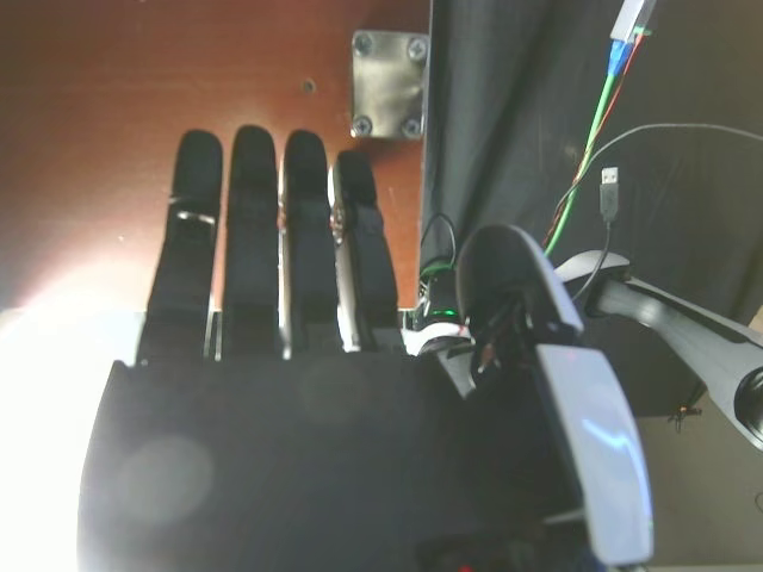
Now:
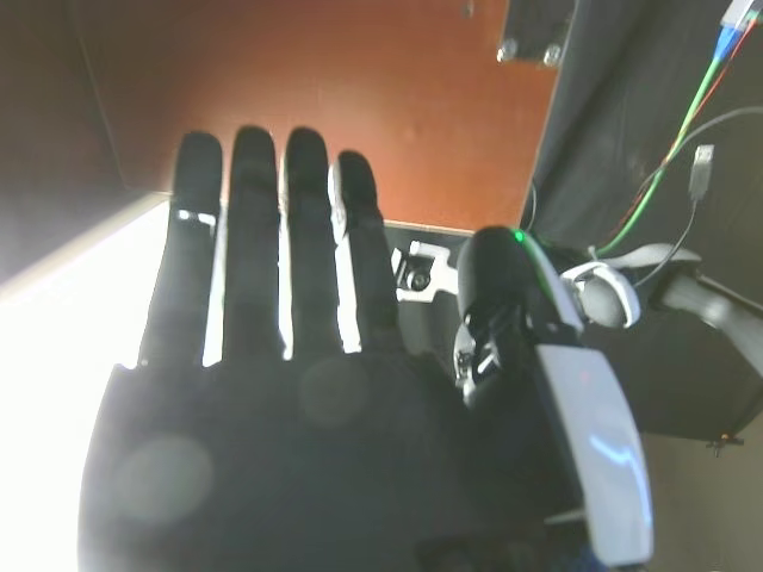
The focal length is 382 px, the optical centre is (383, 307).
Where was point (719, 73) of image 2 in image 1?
[615, 89]
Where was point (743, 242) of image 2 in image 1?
[671, 229]
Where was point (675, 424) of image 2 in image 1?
[635, 406]
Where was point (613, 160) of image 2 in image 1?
[537, 165]
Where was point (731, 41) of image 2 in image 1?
[623, 54]
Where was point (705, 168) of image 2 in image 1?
[612, 191]
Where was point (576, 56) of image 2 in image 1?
[485, 68]
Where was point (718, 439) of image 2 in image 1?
[677, 412]
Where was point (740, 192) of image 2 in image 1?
[662, 182]
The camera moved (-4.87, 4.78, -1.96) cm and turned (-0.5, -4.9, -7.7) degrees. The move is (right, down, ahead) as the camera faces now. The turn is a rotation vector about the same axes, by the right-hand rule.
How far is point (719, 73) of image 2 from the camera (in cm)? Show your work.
Match in image 1: (615, 89)
Lens distortion: too large to triangulate
Depth by eye ≈ 31.5 cm
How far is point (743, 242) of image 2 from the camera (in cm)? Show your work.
Match in image 1: (671, 229)
Lens distortion: too large to triangulate
Depth by eye ≈ 71.3 cm
